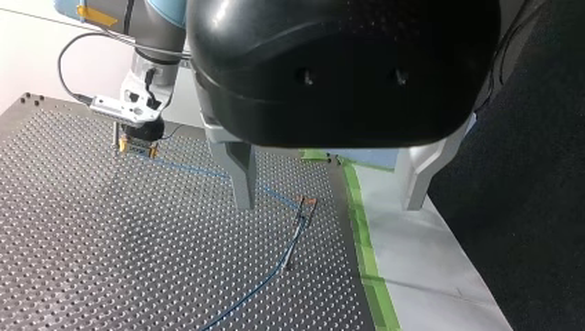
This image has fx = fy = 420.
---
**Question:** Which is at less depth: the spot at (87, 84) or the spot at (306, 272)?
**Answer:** The spot at (306, 272)

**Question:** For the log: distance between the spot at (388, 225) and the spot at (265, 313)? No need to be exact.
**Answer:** Approximately 423 millimeters

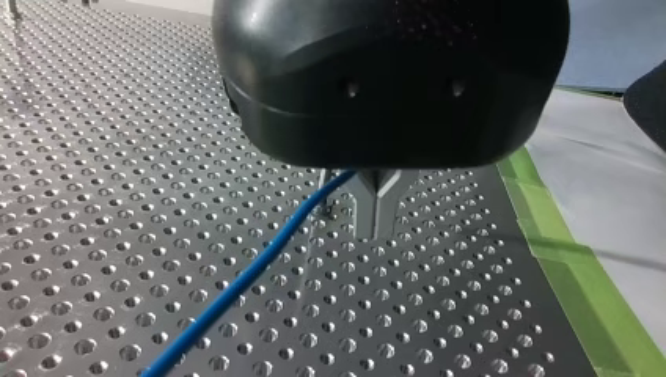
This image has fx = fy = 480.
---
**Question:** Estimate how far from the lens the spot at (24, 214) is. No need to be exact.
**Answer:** Approximately 281 millimeters

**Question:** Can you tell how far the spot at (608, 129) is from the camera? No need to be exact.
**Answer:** Approximately 622 millimeters

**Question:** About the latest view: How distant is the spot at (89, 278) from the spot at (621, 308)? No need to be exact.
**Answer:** Approximately 316 millimeters

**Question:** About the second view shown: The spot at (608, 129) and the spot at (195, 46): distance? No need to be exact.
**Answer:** Approximately 534 millimeters

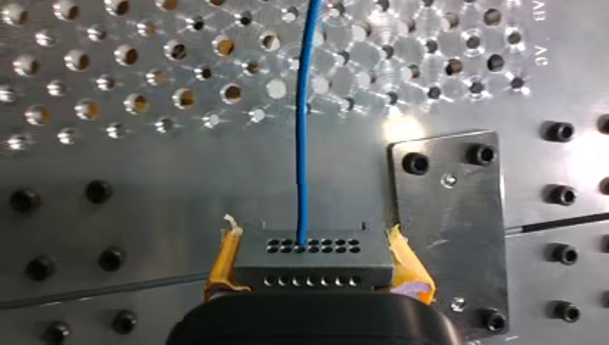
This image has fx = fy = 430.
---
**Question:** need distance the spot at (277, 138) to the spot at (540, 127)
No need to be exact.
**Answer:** Approximately 124 millimeters

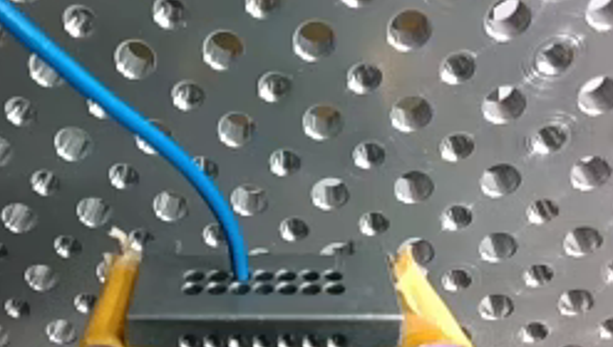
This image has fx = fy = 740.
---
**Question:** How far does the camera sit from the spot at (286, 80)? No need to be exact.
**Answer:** Approximately 170 millimeters

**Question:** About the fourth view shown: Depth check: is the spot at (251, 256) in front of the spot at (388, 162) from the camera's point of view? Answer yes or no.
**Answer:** Yes

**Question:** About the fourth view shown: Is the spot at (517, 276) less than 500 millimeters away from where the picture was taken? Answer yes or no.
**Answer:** Yes

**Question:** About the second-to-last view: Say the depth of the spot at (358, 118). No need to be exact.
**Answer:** Approximately 195 millimeters

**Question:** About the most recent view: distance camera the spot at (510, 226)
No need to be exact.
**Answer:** Approximately 190 millimeters

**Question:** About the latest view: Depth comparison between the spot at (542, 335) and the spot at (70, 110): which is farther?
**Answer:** The spot at (542, 335)

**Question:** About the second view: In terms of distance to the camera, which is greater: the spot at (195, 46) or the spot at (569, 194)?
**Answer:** The spot at (195, 46)

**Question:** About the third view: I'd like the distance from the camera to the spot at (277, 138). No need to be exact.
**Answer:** Approximately 192 millimeters

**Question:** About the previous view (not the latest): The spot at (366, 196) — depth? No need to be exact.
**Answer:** Approximately 200 millimeters

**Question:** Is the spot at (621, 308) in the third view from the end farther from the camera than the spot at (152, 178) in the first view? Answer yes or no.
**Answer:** No

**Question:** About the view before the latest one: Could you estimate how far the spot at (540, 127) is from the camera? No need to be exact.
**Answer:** Approximately 205 millimeters

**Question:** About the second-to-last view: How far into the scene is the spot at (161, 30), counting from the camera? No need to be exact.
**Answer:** Approximately 181 millimeters

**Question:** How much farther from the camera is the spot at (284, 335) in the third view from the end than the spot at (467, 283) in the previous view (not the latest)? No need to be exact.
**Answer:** 32 millimeters

